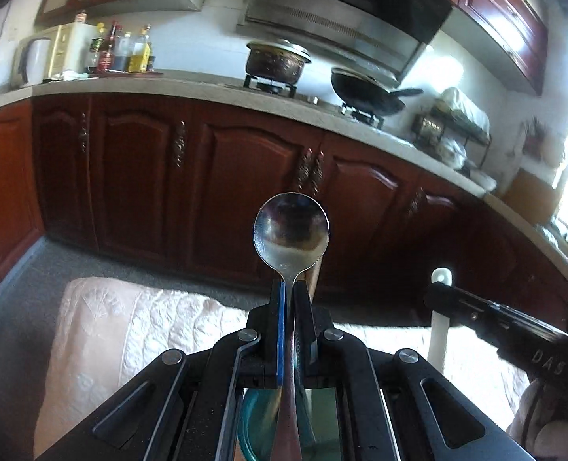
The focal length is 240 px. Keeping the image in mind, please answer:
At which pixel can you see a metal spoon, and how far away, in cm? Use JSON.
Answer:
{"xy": [290, 232], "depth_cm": 12.4}

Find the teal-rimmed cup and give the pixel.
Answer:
[254, 437]

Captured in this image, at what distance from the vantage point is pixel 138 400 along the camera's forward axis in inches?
1.87

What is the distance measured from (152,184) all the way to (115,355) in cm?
66.0

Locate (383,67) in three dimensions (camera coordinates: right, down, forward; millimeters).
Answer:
(497, -825, 957)

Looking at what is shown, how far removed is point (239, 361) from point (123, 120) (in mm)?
821

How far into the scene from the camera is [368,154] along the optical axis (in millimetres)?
717

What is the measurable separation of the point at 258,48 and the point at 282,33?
36.5 centimetres

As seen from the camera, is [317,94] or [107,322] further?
[317,94]

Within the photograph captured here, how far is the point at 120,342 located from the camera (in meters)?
0.203

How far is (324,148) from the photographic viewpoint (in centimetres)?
70.4

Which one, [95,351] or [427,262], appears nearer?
[95,351]

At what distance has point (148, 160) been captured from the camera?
0.678m

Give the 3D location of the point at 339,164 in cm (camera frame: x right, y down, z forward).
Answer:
(17.3, -20.8, 73.4)

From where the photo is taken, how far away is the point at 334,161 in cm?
72.9

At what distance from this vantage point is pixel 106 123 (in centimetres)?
58.6

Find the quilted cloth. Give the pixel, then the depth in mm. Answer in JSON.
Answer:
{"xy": [140, 327], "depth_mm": 225}

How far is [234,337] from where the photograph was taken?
78 millimetres

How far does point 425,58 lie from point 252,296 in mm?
1553

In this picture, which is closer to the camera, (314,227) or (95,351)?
(314,227)
